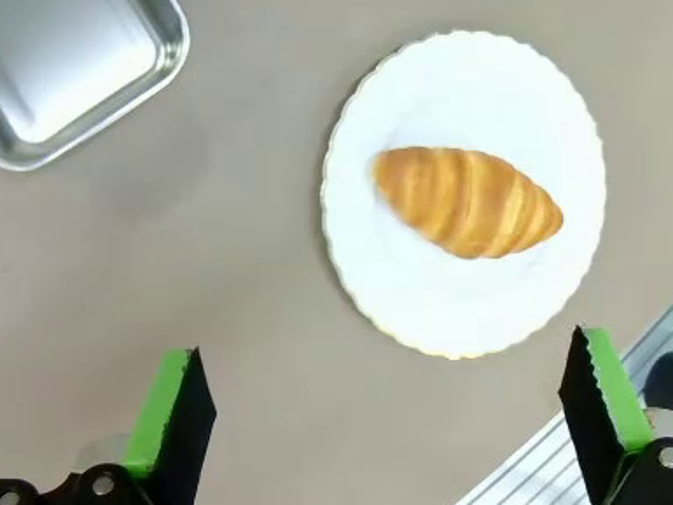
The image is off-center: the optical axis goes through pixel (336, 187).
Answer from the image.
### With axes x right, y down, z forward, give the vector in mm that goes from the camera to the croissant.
(82, 8, 388)

